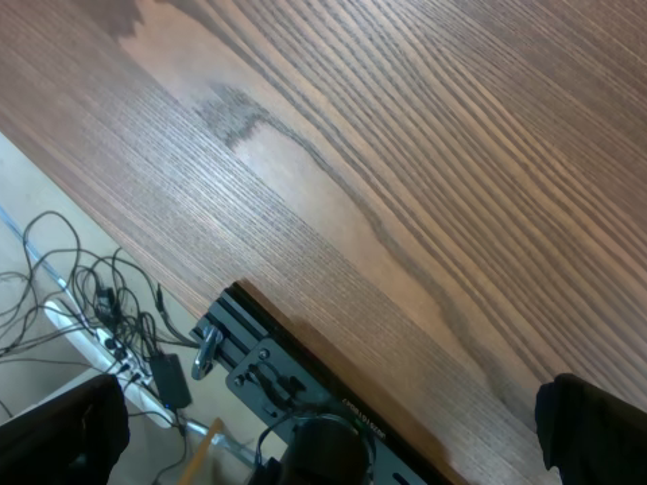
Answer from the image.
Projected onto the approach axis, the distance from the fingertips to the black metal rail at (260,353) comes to 21 cm.
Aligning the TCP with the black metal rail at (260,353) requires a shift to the left.
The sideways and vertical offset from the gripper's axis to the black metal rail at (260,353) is 6 cm left and 16 cm down.
